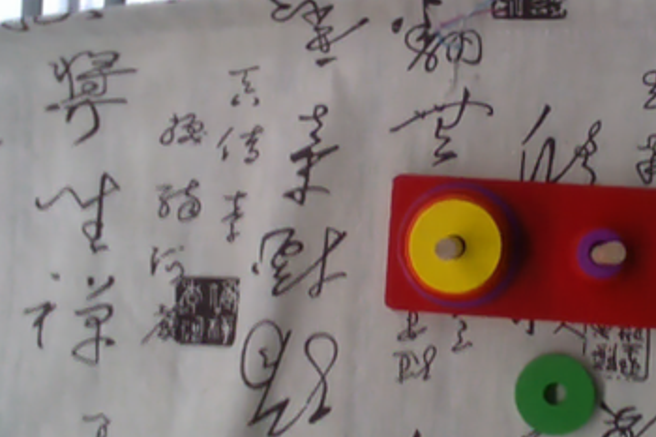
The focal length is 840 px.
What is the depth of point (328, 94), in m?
0.379
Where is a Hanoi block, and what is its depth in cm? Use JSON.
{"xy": [529, 250], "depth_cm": 36.2}
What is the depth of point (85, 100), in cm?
38.7
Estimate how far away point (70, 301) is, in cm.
38.5
